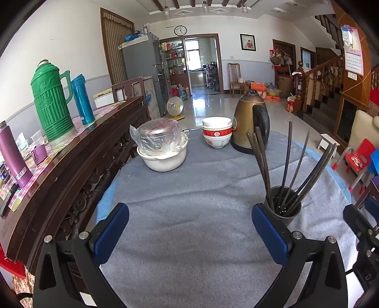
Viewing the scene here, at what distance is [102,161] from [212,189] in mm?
393

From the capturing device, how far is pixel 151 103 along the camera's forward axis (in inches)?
83.83

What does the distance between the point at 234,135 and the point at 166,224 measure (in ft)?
1.308

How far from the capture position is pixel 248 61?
337.5cm

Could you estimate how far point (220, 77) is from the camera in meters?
3.847

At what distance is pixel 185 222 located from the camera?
0.333 meters

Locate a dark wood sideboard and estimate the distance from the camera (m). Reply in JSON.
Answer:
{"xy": [71, 180], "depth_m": 0.309}

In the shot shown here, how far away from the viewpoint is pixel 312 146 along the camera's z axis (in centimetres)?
147.0

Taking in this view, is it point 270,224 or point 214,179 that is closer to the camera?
point 270,224

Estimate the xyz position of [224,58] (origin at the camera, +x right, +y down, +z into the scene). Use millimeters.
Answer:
(1055, -3105, 3447)

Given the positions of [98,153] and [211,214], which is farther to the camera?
[98,153]

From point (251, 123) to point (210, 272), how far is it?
45.2 cm

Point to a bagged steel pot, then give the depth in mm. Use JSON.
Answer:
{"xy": [163, 151], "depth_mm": 435}

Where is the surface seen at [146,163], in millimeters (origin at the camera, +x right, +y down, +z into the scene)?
(-144, 0, 479)

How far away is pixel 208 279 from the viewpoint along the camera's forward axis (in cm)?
21.5

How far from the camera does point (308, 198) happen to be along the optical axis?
0.312m

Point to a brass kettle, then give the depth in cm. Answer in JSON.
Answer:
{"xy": [252, 123], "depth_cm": 45.2}

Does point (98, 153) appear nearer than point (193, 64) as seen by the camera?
Yes

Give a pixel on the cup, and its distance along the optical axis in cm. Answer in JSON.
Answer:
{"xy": [284, 209], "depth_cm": 24.3}

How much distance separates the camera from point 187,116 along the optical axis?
2.684 meters

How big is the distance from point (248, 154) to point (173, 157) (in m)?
0.282
